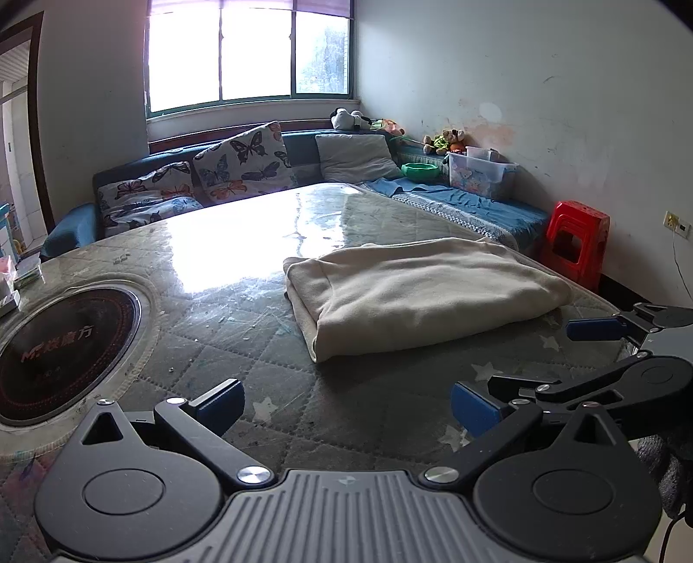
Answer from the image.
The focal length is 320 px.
Point to the blue sofa, then give the depth in feet.

(477,204), 5.5 feet

Where in the image can you see the green bowl?

(419,171)

How far into the scene is the quilted star-print table cover located at (269,373), counting from the camera? (in feet) Reply in plain English.

From the look of it, the quilted star-print table cover located at (269,373) is 0.7 feet from the camera.

